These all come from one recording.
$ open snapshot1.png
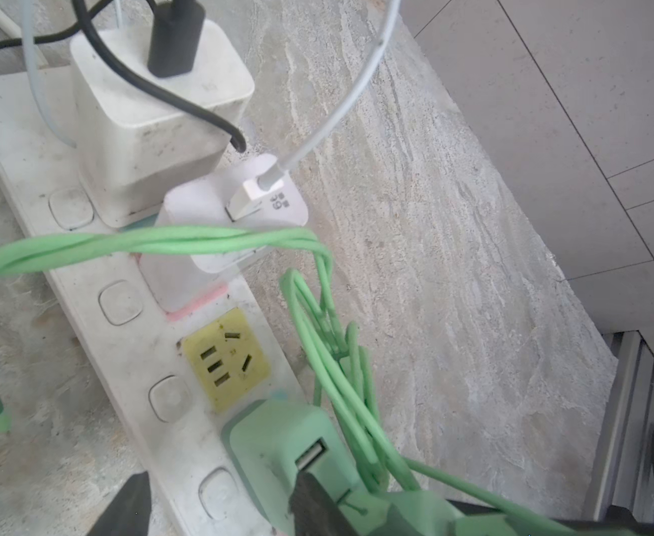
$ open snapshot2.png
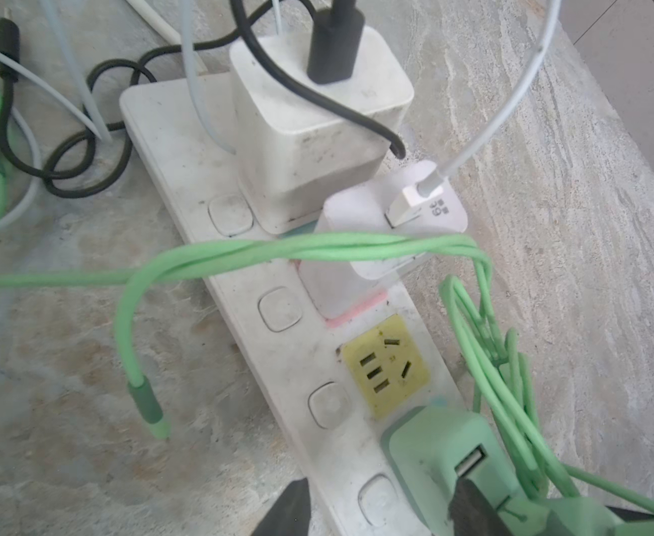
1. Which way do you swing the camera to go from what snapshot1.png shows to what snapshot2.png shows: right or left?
left
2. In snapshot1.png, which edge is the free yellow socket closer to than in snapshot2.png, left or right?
left
